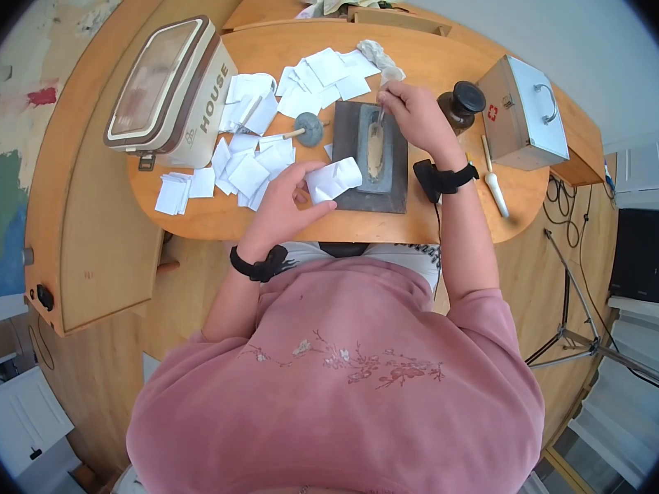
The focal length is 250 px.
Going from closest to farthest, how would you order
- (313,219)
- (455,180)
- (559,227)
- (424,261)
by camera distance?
(455,180), (313,219), (424,261), (559,227)

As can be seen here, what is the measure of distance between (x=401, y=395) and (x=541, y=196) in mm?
615

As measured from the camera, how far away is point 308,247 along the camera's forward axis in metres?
0.659

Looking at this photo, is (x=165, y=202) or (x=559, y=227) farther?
(x=559, y=227)

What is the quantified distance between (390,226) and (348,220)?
8.7 cm

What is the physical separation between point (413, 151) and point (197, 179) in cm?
45.7

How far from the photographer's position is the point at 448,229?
361mm

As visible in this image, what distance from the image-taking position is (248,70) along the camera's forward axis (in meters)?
0.500

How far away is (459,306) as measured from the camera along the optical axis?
361 mm

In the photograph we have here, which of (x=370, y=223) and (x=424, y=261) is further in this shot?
(x=424, y=261)

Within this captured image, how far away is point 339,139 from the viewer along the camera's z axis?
453mm

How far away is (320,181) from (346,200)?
8.7 centimetres

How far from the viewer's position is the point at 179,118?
0.325 metres

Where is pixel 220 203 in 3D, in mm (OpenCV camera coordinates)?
(-231, -93, 498)

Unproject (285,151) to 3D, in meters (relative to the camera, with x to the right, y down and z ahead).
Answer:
(-0.088, -0.190, 0.471)

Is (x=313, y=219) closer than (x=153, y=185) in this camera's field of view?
Yes

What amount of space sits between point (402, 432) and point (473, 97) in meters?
0.470

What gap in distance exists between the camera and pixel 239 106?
16.98 inches

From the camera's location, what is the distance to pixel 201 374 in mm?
243

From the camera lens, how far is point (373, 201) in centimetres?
45.9

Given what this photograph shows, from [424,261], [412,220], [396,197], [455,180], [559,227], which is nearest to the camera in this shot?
[455,180]

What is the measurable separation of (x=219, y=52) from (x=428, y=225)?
573mm

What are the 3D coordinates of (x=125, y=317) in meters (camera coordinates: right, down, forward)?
(-1.237, 0.416, 1.116)
